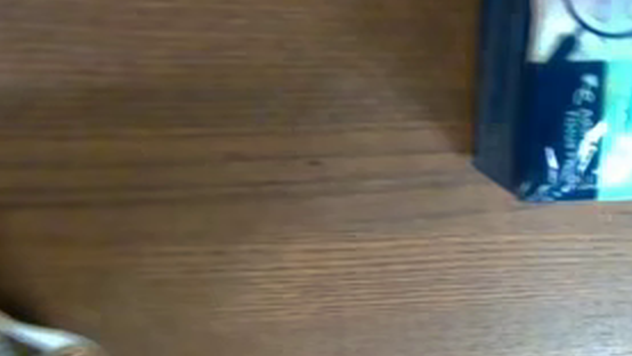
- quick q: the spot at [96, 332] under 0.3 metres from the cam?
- Yes.
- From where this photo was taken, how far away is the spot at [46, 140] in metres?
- 0.221 metres.
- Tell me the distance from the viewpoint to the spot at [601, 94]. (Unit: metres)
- 0.178 metres.
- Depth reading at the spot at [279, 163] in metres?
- 0.231 metres.
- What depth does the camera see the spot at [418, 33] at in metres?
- 0.228 metres.
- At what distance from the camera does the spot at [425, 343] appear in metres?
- 0.250 metres.
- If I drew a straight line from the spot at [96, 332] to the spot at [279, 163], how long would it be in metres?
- 0.076 metres.
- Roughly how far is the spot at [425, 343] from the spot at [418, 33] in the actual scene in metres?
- 0.104 metres.
